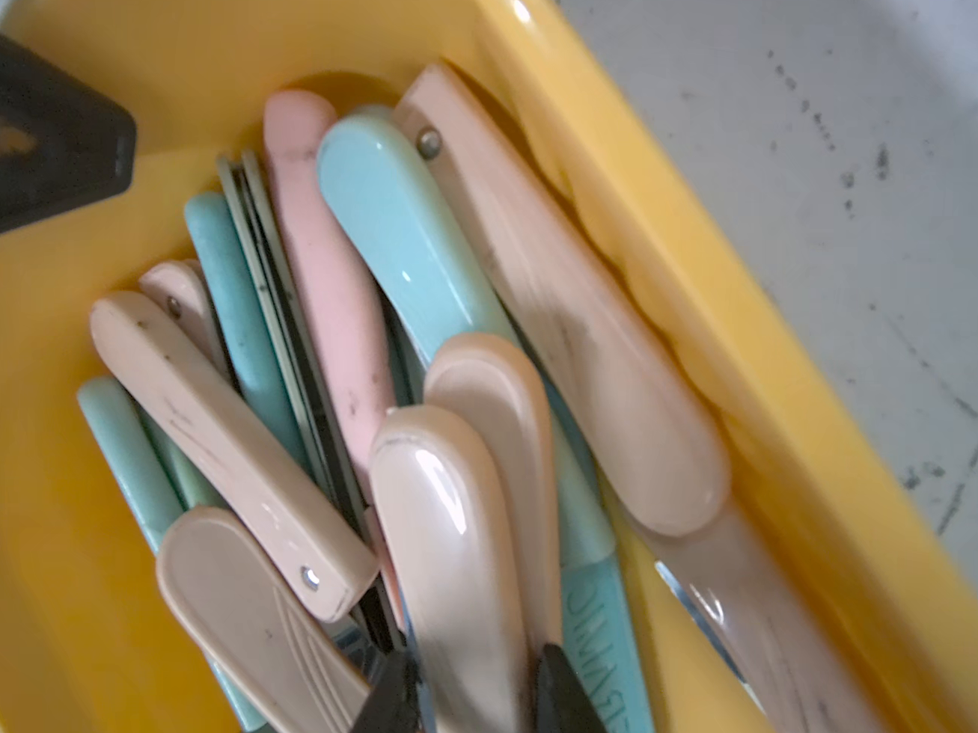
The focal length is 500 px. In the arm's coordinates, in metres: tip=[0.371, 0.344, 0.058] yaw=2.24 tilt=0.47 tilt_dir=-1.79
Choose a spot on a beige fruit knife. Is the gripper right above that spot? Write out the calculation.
Beige fruit knife: pixel (432, 465)
Going straight down, the gripper lands at: (470, 681)
Gap right in the picture ≈ -0.003 m
Gap up in the picture ≈ 0.041 m
Picture right, in the arm's axes = (cos(yaw), sin(yaw)) = (cos(2.24), sin(2.24)) = (-0.620, 0.784)
Picture up, in the arm's axes = (-sin(yaw), cos(yaw)) = (-0.784, -0.620)
Move = gap right × picture right + gap up × picture up = -0.003 × (-0.620, 0.784) + 0.041 × (-0.784, -0.620) = (-0.030, -0.028) m
New position = tip + move = (0.371, 0.344) + (-0.030, -0.028) = (0.341, 0.316) m
Length of the move = √((-0.030)² + (-0.028)²) = 0.041 m
Lined up (within 0.02 m)? 0.041 ≥ 0.02, so no
